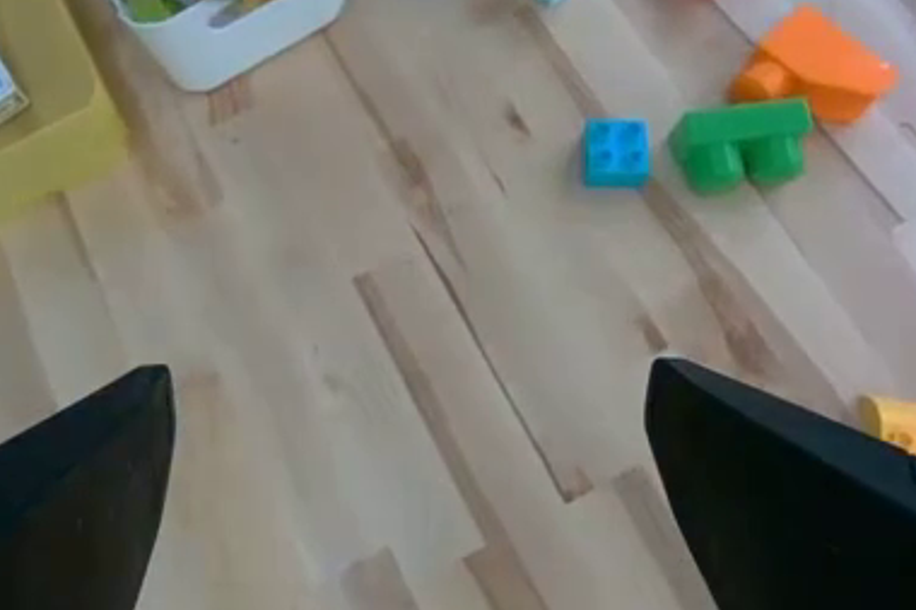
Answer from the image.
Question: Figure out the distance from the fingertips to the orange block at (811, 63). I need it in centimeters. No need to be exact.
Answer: 41 centimeters

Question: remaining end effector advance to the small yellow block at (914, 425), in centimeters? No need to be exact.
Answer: 22 centimeters

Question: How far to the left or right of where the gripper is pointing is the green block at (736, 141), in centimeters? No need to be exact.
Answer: 19 centimeters to the right

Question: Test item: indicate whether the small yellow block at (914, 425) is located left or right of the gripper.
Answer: right

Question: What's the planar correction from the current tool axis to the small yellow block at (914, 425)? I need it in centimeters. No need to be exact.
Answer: 25 centimeters to the right / 14 centimeters down

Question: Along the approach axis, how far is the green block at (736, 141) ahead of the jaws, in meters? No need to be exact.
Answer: 0.31 meters

